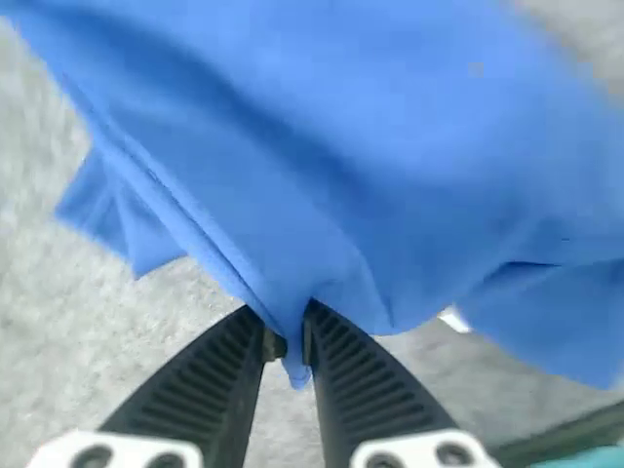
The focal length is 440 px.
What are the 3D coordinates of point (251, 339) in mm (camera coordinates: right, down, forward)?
(-18, 27, 112)

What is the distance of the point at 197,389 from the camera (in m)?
0.09

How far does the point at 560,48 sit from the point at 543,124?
30mm

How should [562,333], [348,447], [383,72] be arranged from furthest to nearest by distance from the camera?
[562,333] → [383,72] → [348,447]

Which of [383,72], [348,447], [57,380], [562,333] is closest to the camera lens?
[348,447]

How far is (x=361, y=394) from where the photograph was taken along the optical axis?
92 mm

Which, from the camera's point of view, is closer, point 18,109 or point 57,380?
point 18,109

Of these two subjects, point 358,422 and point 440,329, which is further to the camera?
point 440,329

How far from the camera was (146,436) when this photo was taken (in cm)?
7.6

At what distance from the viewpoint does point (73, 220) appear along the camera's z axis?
18.8cm

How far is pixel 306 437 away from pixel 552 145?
0.607 feet

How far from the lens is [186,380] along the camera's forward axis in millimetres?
92

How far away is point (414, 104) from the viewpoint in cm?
15.9

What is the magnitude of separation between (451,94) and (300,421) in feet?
0.58

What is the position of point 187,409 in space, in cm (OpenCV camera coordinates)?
(-2.6, 3.4, 8.5)

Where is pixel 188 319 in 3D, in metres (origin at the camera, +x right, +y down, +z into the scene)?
(-0.063, 0.040, 0.208)

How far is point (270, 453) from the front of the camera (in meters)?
0.24

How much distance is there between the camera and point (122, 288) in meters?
0.20

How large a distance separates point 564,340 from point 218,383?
0.541 ft

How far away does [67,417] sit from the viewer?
0.23m

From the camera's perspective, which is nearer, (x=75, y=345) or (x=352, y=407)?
(x=352, y=407)

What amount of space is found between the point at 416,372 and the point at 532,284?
0.243ft

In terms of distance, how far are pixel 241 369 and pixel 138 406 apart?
0.077 ft
